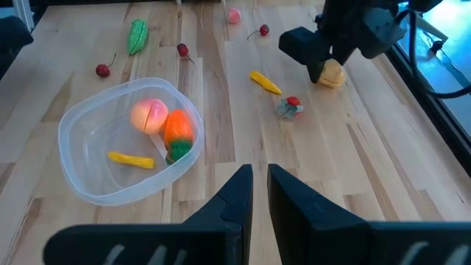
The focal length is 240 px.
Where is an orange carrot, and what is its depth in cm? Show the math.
Location: (179, 128)
Opposite edges: (164, 130), (191, 124)
Apparent size = √((191 − 164)² + (130 − 124)²) = 28 px
True size ≈ 3.8 cm
Depth = focal length × true size / apparent size = 240 × 3.8 / 28 = 32.6 cm
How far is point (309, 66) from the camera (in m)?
0.368
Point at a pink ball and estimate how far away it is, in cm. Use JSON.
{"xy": [234, 15], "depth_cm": 51.7}
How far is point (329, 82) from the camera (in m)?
0.411
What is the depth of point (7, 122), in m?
0.371
